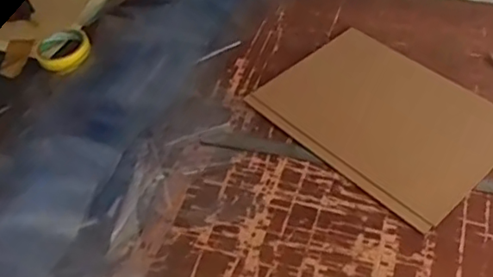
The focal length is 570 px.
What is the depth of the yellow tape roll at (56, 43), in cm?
100.9
